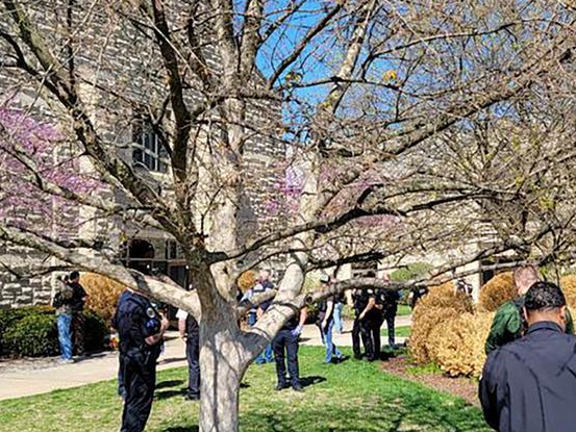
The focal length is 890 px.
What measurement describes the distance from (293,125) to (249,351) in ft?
5.28

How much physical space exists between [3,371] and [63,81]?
40.3 ft

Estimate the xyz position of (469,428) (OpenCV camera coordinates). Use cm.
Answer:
(190, 222, 931)

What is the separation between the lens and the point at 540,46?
4347 mm

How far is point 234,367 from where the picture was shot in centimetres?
537

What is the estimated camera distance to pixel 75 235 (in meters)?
7.89

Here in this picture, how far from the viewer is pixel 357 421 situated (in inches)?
387

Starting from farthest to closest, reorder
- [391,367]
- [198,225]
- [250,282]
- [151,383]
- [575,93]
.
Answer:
1. [250,282]
2. [391,367]
3. [151,383]
4. [198,225]
5. [575,93]

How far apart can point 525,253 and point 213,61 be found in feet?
7.67

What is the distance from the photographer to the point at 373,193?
4.70 m

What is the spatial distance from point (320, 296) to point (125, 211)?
1.25 meters

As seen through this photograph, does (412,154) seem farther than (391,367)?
No

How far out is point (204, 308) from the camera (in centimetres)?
533

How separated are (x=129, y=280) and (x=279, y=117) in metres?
1.27

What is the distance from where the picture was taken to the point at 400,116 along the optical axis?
5.00 metres

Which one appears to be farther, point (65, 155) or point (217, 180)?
point (65, 155)

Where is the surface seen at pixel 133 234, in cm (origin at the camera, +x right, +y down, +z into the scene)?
(-106, 13, 623)

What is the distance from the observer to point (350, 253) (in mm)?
6090

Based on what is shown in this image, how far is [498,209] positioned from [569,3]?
1.66 metres

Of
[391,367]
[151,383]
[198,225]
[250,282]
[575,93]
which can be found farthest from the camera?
[250,282]

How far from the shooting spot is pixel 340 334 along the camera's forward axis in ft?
74.1

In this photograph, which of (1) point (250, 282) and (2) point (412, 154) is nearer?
(2) point (412, 154)

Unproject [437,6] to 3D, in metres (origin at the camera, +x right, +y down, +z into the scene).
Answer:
(0.73, -1.01, 4.25)
